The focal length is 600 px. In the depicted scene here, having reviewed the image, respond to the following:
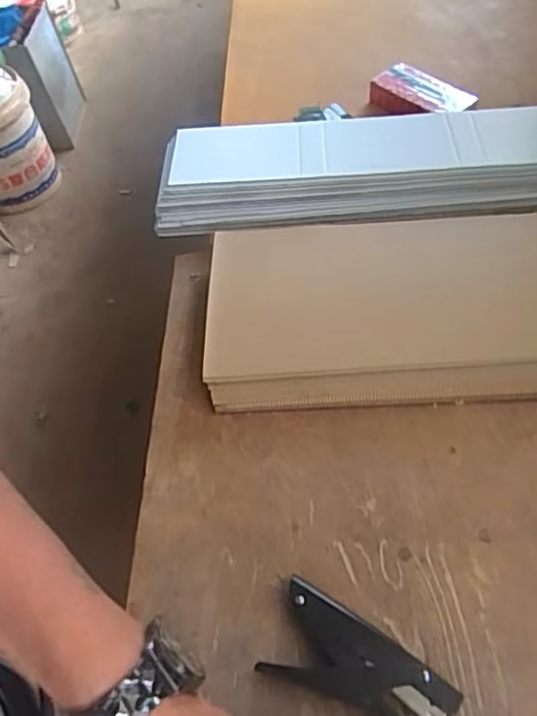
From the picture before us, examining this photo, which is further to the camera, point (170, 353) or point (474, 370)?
point (170, 353)

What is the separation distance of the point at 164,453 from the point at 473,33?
2.887 ft

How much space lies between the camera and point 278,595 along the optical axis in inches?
21.33

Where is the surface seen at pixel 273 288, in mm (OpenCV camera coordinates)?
(7, -87, 714)

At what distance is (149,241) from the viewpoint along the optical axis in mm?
1728

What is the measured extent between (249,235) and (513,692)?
52.4cm

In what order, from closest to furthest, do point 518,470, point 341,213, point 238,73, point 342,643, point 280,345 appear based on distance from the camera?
point 342,643 → point 518,470 → point 280,345 → point 341,213 → point 238,73

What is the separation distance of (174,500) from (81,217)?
1415 millimetres

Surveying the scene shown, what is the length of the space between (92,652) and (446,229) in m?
0.57

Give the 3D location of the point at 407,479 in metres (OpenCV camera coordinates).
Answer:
(0.134, 0.111, 0.580)

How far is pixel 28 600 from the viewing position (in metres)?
0.31

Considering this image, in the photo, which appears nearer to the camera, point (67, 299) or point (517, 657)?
point (517, 657)

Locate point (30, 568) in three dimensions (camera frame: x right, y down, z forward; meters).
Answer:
(-0.116, 0.102, 0.320)

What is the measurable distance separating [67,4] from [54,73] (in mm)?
488

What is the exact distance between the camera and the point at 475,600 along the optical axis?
52.2cm

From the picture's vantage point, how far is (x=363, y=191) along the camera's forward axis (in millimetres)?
739

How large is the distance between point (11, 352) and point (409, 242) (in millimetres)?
1191

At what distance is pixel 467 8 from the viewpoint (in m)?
1.02

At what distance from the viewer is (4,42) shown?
170.8 centimetres

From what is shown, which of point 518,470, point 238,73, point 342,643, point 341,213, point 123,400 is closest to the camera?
point 342,643

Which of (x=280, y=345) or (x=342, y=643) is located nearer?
(x=342, y=643)

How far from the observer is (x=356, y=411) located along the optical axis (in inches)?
24.56

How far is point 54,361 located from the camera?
1.57 m
